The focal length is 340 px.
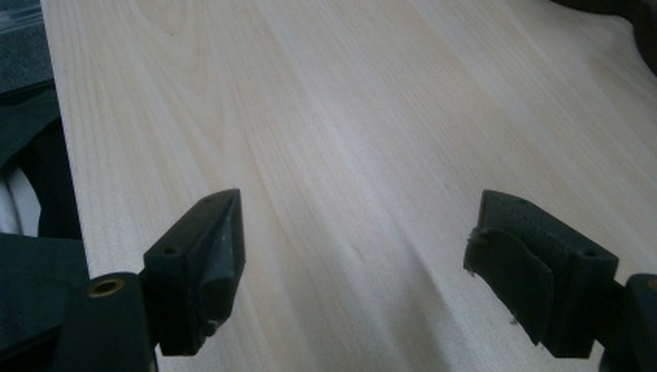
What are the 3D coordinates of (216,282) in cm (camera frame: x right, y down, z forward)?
(-2.5, 2.2, 7.6)

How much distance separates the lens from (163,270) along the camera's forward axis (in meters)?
0.06

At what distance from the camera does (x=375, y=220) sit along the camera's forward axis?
13.7cm

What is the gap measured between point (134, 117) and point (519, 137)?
0.593ft

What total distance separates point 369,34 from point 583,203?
0.13 metres

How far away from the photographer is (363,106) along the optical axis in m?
0.16

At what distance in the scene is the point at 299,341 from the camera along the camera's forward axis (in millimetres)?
117

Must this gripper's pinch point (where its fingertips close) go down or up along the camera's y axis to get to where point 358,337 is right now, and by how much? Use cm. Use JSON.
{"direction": "down", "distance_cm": 4.7}

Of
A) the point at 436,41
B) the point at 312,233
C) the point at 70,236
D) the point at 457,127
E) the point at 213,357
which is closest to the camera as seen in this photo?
the point at 213,357

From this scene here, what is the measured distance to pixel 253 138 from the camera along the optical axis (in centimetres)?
15.3

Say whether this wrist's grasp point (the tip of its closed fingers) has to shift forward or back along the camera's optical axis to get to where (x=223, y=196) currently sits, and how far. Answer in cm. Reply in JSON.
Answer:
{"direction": "back", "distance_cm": 2.2}

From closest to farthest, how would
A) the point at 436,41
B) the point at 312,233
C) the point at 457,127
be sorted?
the point at 312,233
the point at 457,127
the point at 436,41

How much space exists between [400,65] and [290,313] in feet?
0.43

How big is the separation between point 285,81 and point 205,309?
12.5 centimetres

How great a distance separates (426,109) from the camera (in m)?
0.16

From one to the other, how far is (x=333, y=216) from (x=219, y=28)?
0.411 feet

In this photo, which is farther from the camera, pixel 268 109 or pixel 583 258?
pixel 268 109

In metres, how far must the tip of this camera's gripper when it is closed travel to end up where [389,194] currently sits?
0.03

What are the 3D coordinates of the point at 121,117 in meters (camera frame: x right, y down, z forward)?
(-0.097, -0.032, 0.157)

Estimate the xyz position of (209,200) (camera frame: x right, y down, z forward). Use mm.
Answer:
(-31, 4, 89)

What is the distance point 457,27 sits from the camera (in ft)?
0.62

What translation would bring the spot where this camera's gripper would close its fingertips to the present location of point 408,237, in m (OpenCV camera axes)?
(0.023, 0.014, 0.022)

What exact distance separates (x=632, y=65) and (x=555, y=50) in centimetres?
4.0

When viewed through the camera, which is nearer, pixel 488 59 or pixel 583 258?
pixel 583 258

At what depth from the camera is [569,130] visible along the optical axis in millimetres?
158

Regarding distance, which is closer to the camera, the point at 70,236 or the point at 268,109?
the point at 268,109

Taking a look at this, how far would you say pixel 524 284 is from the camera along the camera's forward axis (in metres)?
0.07
